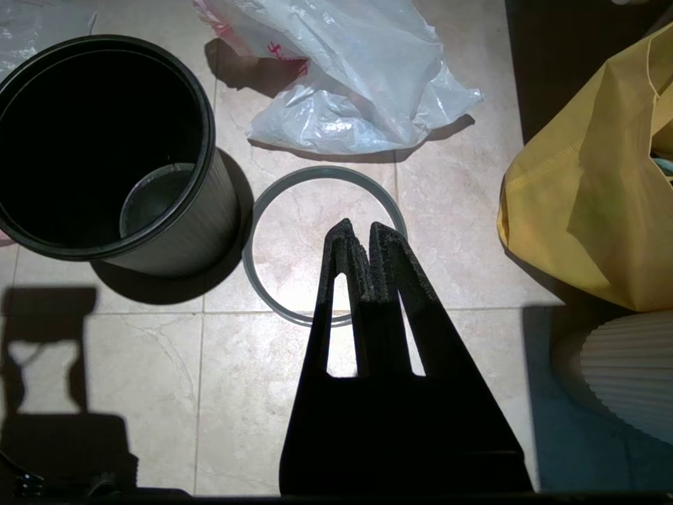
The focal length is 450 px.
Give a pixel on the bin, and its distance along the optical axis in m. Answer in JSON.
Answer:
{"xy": [182, 238], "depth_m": 0.521}

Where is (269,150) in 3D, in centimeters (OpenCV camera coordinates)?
(-11.3, -16.9, 74.7)

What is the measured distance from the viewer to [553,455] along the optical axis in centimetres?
63.6

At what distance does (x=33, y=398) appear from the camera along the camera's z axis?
25.91 inches

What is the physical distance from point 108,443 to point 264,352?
0.258 metres

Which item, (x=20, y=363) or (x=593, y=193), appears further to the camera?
(x=20, y=363)

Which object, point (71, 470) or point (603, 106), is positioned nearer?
point (603, 106)

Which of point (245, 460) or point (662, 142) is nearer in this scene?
point (662, 142)

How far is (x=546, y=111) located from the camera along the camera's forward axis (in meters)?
0.756

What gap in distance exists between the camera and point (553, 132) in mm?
576

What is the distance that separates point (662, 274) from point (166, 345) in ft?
2.111

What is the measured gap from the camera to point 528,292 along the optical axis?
69.1 centimetres

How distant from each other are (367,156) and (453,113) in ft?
0.486

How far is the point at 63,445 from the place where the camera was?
643 mm

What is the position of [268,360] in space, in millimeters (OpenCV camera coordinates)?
(-102, 161, 669)

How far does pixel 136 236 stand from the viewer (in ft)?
1.440

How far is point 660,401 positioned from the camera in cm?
45.2

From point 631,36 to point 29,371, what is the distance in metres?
1.129

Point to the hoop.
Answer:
[322,171]
